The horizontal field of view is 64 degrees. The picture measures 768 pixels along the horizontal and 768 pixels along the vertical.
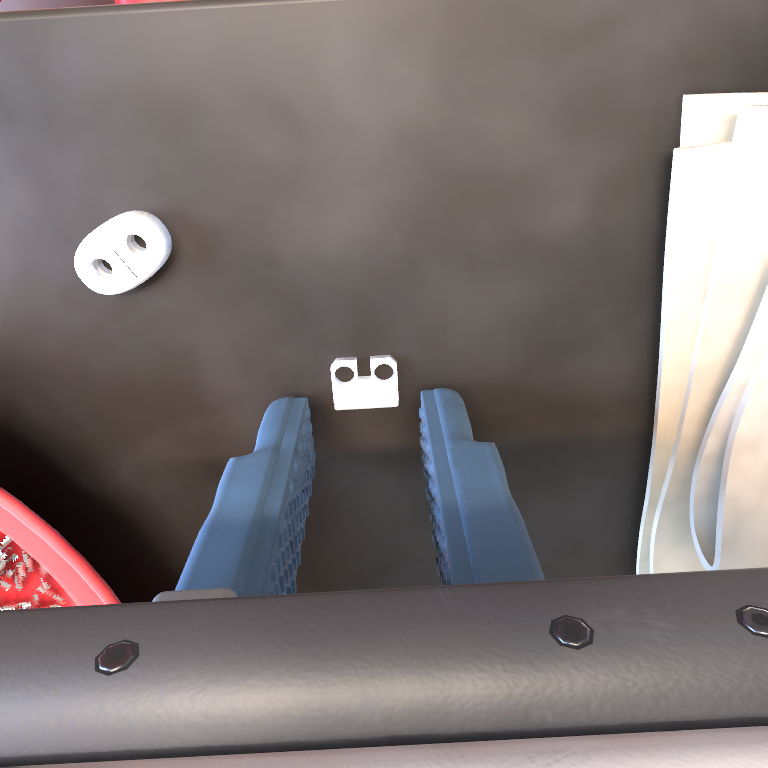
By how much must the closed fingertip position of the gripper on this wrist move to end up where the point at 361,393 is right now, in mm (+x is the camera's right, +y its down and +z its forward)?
(-1, -9, -3)

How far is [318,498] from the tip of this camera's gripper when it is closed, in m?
0.032

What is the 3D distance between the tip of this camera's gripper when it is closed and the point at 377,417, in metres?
0.006

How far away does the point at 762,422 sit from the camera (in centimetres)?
14.5

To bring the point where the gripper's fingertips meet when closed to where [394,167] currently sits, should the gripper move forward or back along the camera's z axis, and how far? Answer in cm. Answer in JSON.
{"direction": "back", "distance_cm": 2.5}

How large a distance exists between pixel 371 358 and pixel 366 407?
0.013 metres

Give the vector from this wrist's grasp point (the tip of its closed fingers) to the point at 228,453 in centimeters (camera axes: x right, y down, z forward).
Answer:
(-3.9, 0.8, 0.9)

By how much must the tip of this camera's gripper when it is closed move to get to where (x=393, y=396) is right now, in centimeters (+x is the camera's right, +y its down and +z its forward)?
(0.7, -0.8, -0.2)

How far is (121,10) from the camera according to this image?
0.123m

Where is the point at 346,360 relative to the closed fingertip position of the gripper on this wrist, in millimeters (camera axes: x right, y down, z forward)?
(-5, -17, -6)

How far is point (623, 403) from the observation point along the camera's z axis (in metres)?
0.168

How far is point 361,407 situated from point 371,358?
13 mm

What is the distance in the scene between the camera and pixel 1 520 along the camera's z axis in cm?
14.4

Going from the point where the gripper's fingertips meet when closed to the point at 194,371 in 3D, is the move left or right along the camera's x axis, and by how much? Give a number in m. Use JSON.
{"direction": "left", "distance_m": 0.045}

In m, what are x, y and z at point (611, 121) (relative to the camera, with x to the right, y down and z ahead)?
(0.050, -0.058, 0.135)

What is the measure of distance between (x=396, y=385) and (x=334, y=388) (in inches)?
0.64

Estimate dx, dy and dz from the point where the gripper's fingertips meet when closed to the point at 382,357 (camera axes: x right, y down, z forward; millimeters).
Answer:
(4, -18, -6)

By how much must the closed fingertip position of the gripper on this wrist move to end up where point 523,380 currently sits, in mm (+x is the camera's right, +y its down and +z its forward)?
(42, -12, 1)

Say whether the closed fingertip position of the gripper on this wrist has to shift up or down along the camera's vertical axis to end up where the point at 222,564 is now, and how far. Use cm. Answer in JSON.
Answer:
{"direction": "down", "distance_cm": 1.8}

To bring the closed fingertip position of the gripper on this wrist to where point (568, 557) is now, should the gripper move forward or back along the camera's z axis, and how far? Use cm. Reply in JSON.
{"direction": "forward", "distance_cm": 3.0}
